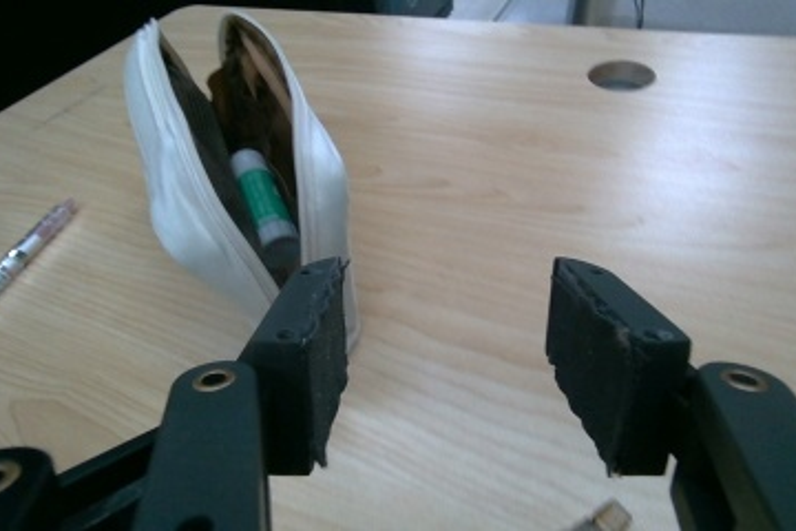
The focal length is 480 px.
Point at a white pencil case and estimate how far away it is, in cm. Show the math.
Location: (186, 178)
Opposite edges: (151, 201), (313, 110)
Size in the image = √((313 - 151)² + (201 - 110)²) = 186 px
Real size ≈ 6.9 cm
Distance = focal length × real size / size in the image = 480 × 6.9 / 186 = 17.8 cm
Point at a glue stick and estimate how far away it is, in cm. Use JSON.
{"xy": [255, 189], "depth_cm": 28.0}
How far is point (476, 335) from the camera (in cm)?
23.4
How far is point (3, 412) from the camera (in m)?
0.238
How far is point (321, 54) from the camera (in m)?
0.468
